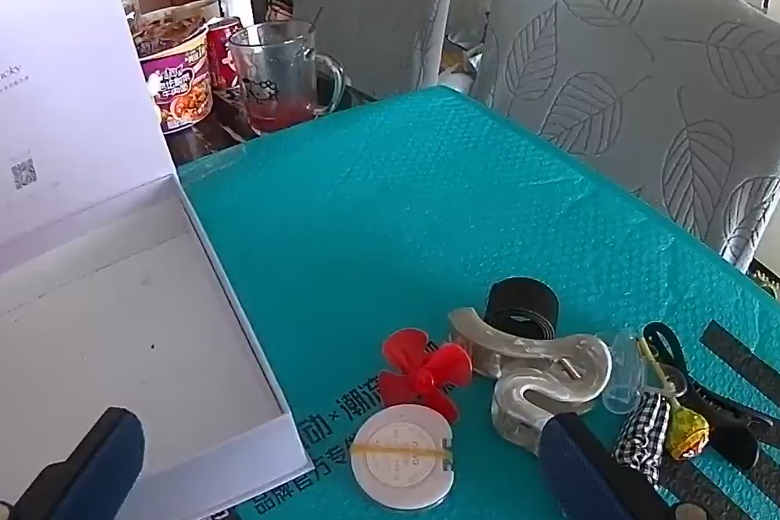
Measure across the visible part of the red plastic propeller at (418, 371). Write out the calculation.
Actual size ≈ 4.0 cm
Endpoints: (390, 364), (465, 384)
Apparent size = sqrt((465 - 390)^2 + (384 - 364)^2) = 78 px
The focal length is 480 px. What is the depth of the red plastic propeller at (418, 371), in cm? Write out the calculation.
Distance = focal length * actual size / apparent size = 480 * 4.0 / 78 = 24.6 cm
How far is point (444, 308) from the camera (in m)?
0.295
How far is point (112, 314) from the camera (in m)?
0.310
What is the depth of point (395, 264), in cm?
32.5
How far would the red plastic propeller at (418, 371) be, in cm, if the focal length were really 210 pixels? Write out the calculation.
Distance = focal length * actual size / apparent size = 210 * 4.0 / 78 = 10.8 cm
